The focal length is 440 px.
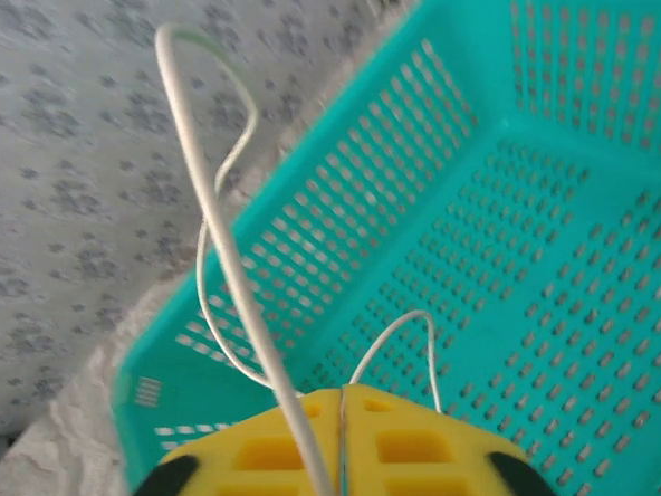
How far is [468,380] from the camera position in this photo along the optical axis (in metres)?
0.256

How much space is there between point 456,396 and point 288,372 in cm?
12.3

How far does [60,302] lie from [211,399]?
12.42 inches

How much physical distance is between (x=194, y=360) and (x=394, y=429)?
0.237 m

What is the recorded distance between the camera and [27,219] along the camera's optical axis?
1.435 feet

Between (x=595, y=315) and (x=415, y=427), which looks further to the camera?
(x=595, y=315)

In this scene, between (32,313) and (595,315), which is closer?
(595,315)

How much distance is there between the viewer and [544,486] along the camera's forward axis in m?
0.056

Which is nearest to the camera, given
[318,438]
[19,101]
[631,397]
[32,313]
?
[318,438]

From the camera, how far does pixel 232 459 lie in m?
0.065

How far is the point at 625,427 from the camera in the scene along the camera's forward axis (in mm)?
207

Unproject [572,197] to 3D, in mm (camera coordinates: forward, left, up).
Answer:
(271, -153, 32)

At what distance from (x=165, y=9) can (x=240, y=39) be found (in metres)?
0.081

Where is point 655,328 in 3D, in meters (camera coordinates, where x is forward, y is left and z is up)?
(0.217, -0.165, -0.041)

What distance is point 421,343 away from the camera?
0.921 ft

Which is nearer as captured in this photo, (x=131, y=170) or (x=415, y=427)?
(x=415, y=427)

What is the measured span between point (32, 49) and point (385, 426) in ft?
1.469

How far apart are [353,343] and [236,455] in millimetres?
248

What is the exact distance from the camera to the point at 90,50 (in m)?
0.396

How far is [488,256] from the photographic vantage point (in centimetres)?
28.2

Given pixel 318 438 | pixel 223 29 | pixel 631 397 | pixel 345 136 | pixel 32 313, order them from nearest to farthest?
pixel 318 438 < pixel 631 397 < pixel 345 136 < pixel 223 29 < pixel 32 313

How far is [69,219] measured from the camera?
1.512ft

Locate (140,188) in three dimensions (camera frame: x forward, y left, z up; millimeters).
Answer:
(487, 212, 67)
